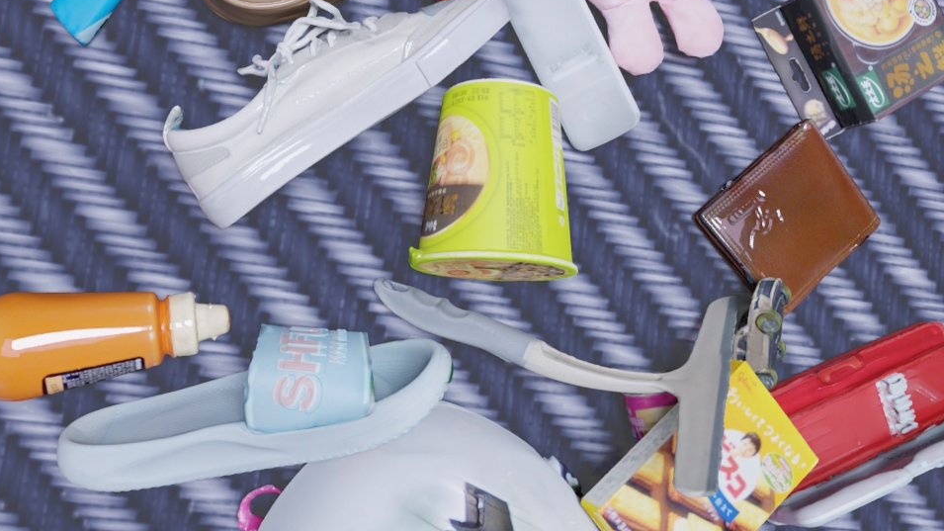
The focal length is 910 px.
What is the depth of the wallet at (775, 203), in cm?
69.0
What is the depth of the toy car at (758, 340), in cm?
65.4
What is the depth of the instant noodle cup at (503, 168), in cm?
61.3
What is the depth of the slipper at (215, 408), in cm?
56.6
